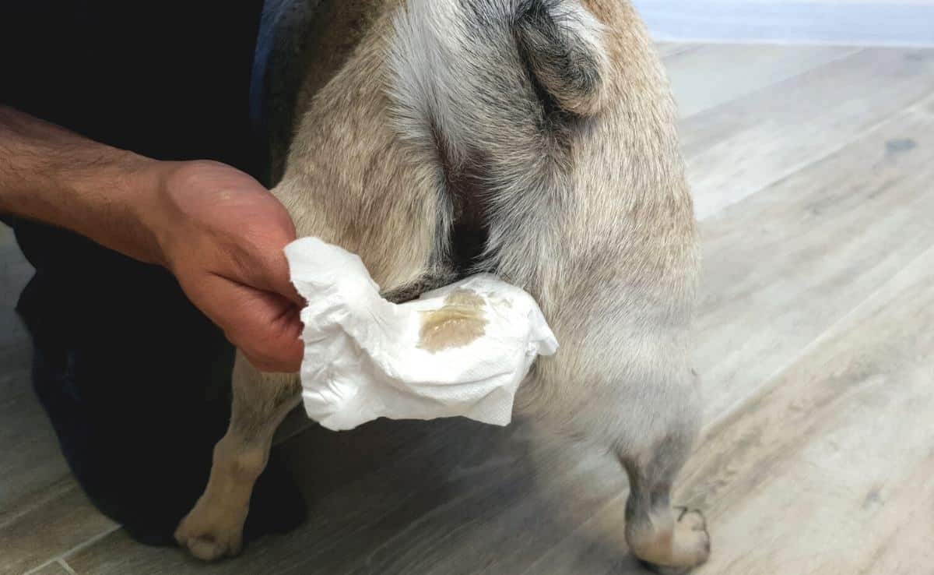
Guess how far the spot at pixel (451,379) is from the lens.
0.727 metres
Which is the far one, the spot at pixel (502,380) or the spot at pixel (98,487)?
The spot at pixel (98,487)
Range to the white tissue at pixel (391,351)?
0.722 metres
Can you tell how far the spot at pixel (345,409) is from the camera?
0.731 metres
